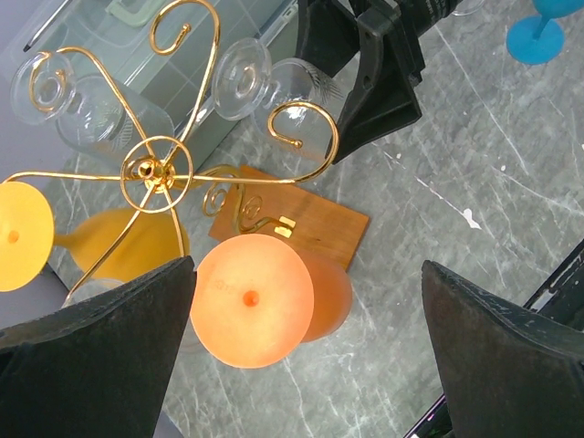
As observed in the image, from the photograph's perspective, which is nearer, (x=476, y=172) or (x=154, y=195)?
(x=154, y=195)

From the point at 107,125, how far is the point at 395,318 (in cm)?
40.7

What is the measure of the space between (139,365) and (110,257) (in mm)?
266

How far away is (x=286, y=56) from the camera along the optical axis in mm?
598

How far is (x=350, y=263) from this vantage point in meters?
0.549

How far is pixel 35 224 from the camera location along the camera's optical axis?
11.02 inches

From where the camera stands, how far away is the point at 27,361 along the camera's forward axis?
0.070 m

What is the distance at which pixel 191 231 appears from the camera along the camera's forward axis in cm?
63.5

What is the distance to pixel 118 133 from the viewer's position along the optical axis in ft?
1.100

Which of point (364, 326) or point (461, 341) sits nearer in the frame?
point (461, 341)

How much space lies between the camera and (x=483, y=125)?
532 millimetres

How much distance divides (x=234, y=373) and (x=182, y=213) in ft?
0.855

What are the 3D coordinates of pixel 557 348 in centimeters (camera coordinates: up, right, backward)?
(-2.3, 4.7, -6.6)

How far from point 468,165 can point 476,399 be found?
0.496 meters

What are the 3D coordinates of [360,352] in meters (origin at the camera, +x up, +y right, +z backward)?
(-0.182, 0.095, -0.529)

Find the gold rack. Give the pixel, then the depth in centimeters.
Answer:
(148, 169), 28.1 centimeters

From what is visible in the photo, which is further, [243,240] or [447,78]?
[447,78]

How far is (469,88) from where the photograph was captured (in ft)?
1.794
